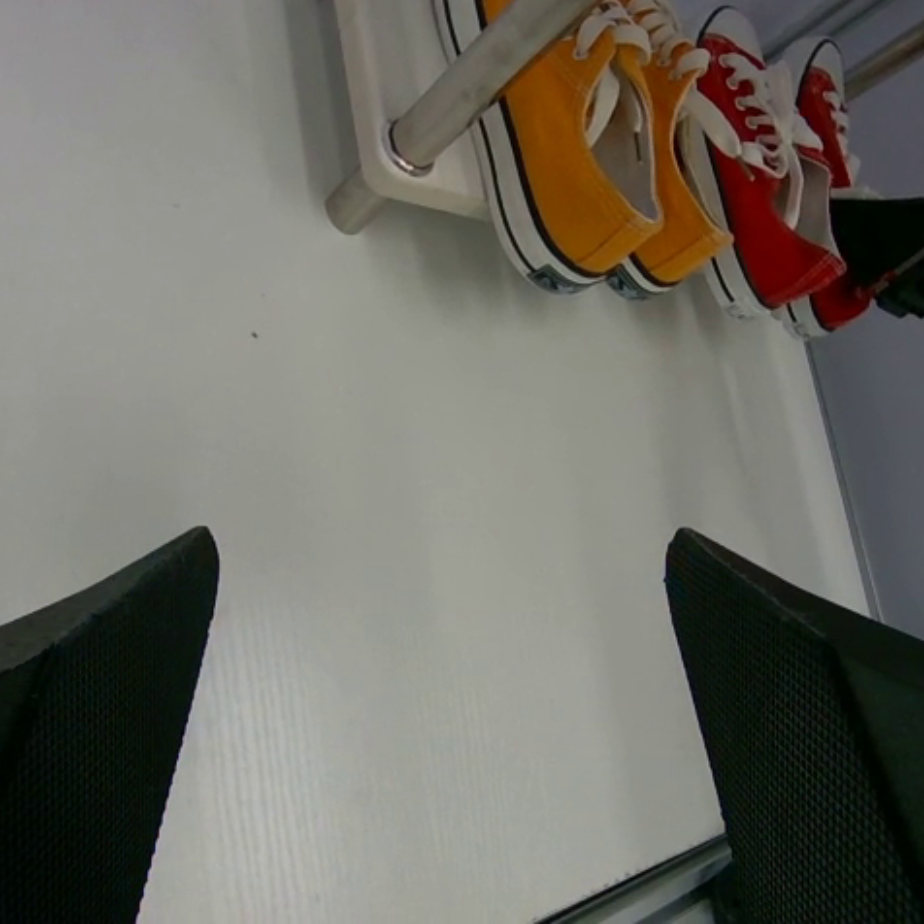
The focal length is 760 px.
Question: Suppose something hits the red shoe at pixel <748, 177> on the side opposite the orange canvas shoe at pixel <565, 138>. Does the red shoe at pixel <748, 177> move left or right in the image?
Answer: left

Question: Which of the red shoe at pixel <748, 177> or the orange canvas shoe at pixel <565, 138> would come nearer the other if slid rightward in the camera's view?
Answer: the orange canvas shoe

